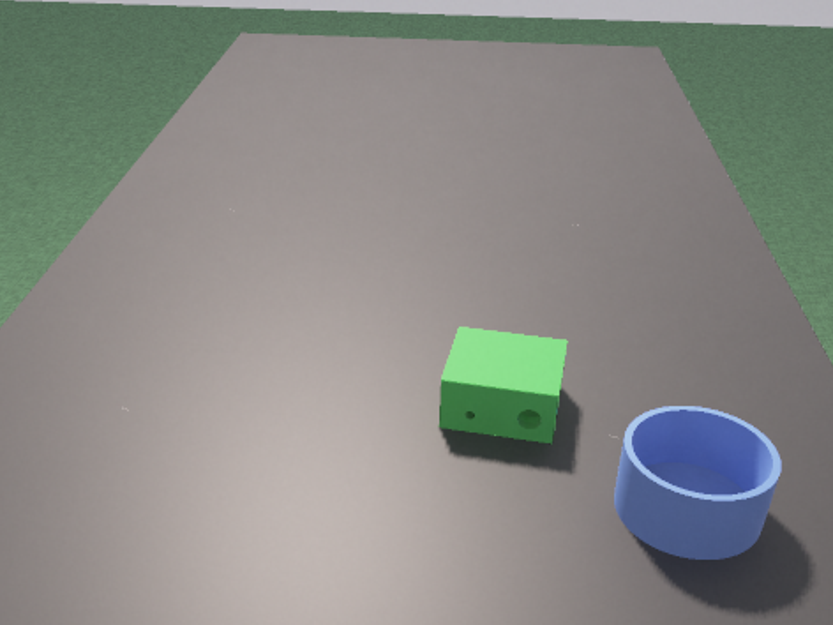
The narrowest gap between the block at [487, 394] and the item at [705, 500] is 4.4 cm.
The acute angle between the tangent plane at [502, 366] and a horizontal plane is 0 degrees.
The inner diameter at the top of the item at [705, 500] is 6.7 cm.
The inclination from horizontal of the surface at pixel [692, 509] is 90 degrees.
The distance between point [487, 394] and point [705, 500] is 13.3 cm.
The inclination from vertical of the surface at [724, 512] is 0 degrees.
